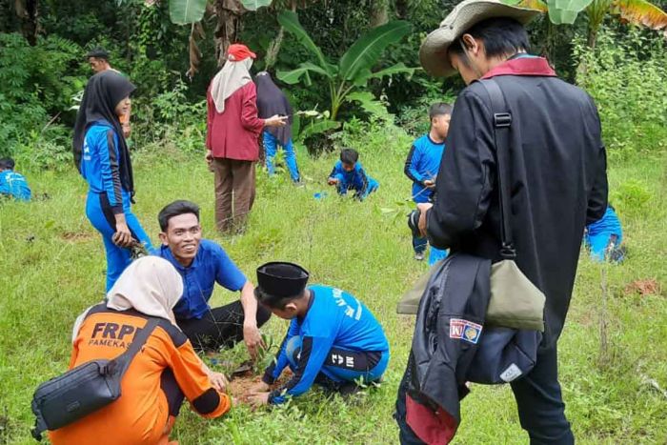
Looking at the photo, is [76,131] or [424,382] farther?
[76,131]

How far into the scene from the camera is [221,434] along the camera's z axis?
3383 mm

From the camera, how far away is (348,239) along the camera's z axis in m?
6.38

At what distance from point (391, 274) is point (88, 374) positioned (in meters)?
3.28

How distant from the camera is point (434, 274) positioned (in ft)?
7.25

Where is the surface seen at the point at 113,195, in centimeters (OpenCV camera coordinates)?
(-138, -17, 443)

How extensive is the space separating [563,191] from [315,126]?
987 centimetres

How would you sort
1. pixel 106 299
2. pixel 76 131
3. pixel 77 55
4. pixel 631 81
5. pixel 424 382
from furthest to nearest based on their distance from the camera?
pixel 77 55
pixel 631 81
pixel 76 131
pixel 106 299
pixel 424 382

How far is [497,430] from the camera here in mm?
3406

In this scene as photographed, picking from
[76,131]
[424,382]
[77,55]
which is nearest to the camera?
[424,382]

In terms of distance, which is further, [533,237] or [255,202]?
[255,202]

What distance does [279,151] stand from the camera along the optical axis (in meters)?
8.19

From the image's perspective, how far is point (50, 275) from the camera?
5.53 meters

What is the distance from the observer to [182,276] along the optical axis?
417 centimetres

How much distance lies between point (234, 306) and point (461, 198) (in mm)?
2653

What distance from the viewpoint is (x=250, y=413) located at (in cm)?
362

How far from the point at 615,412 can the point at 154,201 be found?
5835 mm

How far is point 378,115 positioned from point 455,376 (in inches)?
388

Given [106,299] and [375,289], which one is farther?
[375,289]

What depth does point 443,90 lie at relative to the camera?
47.8 feet

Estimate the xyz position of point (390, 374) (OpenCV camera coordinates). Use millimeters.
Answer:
(326, 871, 4047)

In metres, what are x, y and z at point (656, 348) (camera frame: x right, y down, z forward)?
(1.92, 0.75, 4.18)

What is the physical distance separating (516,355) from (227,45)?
7607mm
